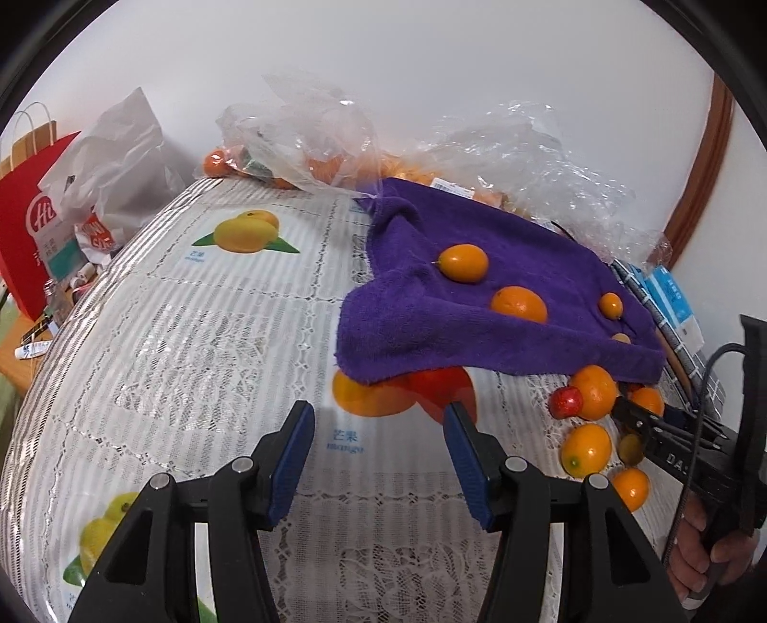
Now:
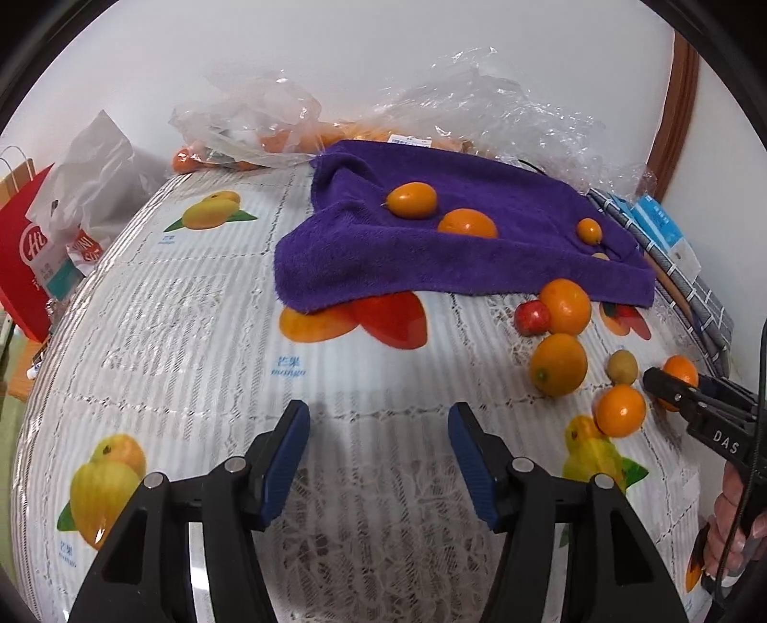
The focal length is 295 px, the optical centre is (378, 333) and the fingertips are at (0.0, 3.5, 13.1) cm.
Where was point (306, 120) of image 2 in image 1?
[368, 153]
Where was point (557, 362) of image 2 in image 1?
[587, 451]
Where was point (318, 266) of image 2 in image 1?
[385, 338]
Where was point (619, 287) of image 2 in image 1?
[635, 368]
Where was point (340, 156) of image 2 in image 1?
[398, 202]
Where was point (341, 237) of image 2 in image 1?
[414, 311]
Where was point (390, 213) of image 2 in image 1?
[441, 273]
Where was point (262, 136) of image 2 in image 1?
[312, 158]
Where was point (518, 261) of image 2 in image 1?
[561, 346]
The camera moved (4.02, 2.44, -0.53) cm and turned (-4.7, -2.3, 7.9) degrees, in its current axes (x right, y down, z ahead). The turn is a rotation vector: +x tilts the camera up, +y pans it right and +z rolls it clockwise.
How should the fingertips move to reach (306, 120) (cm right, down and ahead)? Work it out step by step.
In image 1: (368, 153)
Lens distortion: too large to triangulate
Depth ~ 20.2 cm
Right of the camera ~ -6.3 cm
Down from the camera ~ -18.6 cm
Offset = (right, down, depth) - fingertips = (-6.3, -18.6, 20.2) - (0.0, 3.5, 13.1) = (-6.3, -22.1, 7.1) cm
Would the fingertips close on that exact spot? no
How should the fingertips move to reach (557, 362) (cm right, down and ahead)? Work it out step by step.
In image 1: (587, 451)
Lens distortion: too large to triangulate
Depth ~ 13.0 cm
Right of the camera ~ 9.1 cm
Down from the camera ~ 1.5 cm
Offset = (right, down, depth) - fingertips = (9.1, 1.5, 13.0) - (0.0, 3.5, 13.1) = (9.1, -2.0, -0.1) cm
Would the fingertips close on that exact spot? no
